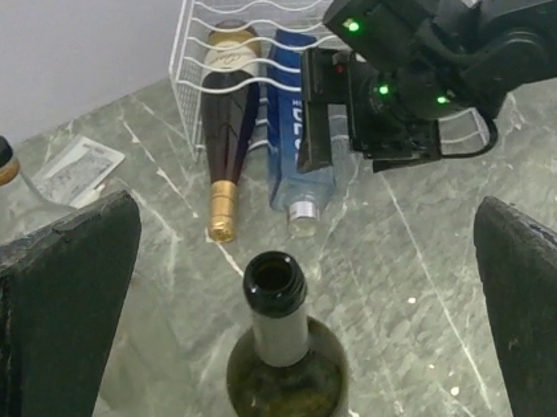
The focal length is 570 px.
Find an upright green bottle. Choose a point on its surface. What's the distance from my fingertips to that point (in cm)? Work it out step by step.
Where the fingertips would meet: pixel (305, 200), depth ≈ 14.9 cm
Upright green bottle: pixel (279, 342), depth ≈ 28.1 cm
Ahead = object depth − fingertip depth = 28.1 − 14.9 = 13.2 cm
Right of the fingertips ≈ -1.8 cm
Down from the fingertips ≈ 8.5 cm
Straight-line distance = √(ahead² + right² + down²) = √(13.2² + (-1.8)² + 8.5²) = 15.8 cm
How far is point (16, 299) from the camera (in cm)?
9.0
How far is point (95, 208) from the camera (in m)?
0.124
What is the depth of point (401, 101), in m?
0.439
